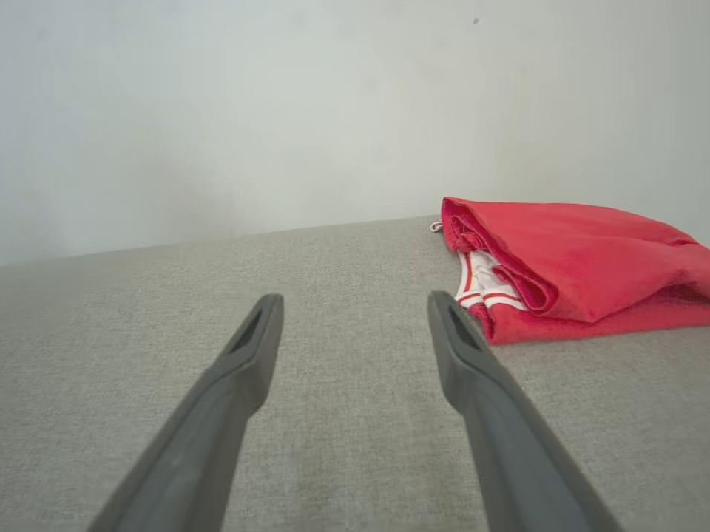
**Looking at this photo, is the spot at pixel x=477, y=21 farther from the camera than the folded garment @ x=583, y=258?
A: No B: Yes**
B: Yes

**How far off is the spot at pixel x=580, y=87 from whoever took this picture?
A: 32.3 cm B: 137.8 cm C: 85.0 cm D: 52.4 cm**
D: 52.4 cm

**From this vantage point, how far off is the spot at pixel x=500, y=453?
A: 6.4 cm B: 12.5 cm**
A: 6.4 cm

